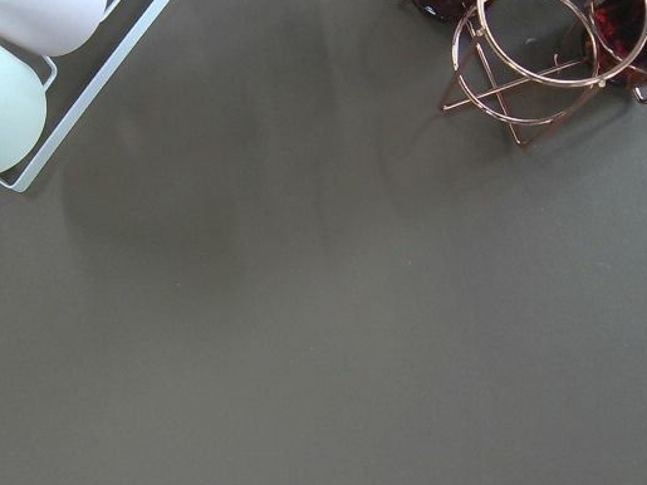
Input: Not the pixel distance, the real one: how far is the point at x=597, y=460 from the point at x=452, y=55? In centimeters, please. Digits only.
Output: 28.5
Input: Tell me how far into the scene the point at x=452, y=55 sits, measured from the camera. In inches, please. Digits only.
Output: 16.2
